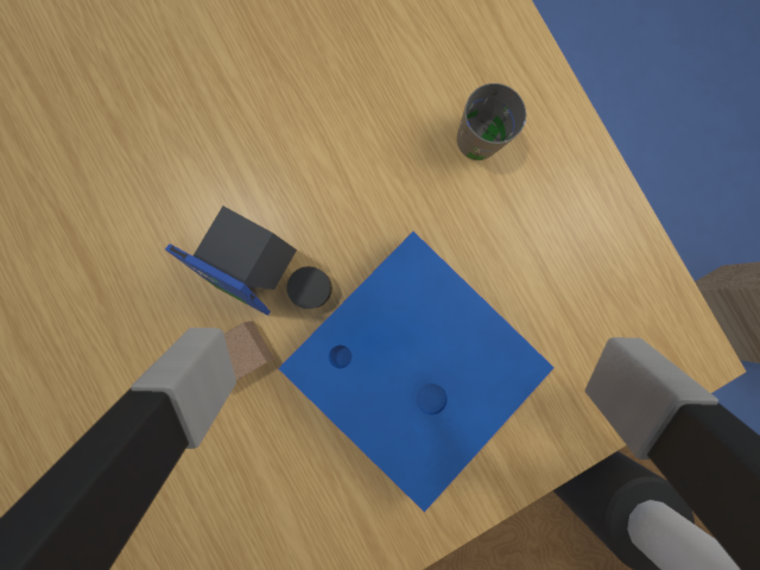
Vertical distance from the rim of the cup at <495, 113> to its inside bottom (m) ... 0.04
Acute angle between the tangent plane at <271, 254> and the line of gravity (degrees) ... 0
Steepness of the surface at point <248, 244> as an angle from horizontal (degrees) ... 0
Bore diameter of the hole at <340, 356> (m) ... 0.02
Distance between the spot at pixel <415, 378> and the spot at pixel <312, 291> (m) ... 0.12
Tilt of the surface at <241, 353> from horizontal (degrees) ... 0
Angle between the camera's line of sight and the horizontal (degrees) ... 86
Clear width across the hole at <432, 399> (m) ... 0.03
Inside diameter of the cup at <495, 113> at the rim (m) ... 0.06
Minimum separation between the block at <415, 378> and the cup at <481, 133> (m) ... 0.10
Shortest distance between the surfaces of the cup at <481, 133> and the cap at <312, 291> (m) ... 0.19
